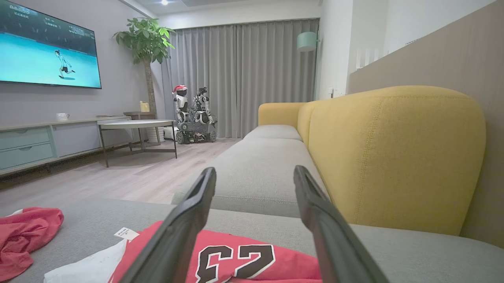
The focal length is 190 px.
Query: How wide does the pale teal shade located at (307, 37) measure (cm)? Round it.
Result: Something like 28 centimetres.
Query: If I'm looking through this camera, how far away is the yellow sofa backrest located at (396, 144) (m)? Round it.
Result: The yellow sofa backrest located at (396, 144) sits about 0.46 metres away.
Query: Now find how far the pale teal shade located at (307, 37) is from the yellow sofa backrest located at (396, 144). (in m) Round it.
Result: Roughly 2.97 metres in a straight line.
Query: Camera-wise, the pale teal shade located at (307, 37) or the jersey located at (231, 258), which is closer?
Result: That's the jersey.
